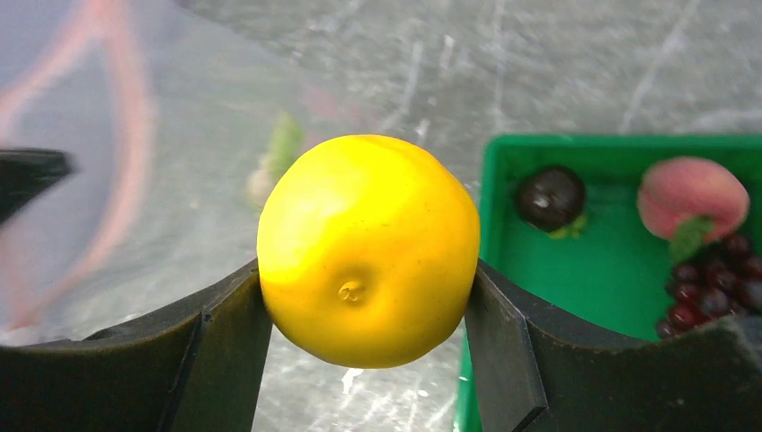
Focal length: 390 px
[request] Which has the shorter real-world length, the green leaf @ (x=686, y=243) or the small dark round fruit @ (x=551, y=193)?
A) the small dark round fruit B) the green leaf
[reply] B) the green leaf
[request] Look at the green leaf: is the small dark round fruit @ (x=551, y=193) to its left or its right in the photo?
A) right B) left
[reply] B) left
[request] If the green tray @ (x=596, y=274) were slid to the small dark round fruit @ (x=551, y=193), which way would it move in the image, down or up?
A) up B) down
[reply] A) up
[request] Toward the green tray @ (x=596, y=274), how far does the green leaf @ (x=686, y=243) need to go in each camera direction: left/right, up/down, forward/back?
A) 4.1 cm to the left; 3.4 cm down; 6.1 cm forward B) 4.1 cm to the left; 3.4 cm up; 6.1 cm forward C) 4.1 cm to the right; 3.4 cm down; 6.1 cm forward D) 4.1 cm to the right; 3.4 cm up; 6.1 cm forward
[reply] A) 4.1 cm to the left; 3.4 cm down; 6.1 cm forward
